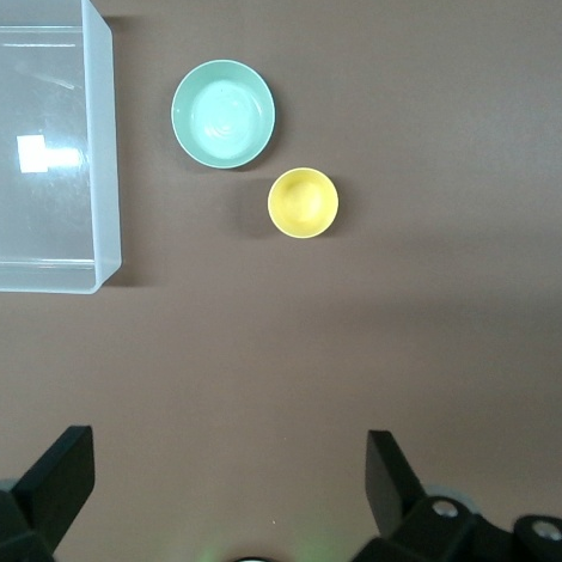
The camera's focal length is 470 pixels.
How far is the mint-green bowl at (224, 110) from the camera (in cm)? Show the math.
Real size ≈ 12.5 cm
Edge pixels: (223, 60), (223, 168)
Apparent size = 168 - 60 = 108 px
Distance = focal length × real size / apparent size = 470 × 12.5 / 108 = 54.4 cm
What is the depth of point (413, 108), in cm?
56.2
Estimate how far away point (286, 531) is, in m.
0.681
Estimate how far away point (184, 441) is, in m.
0.660
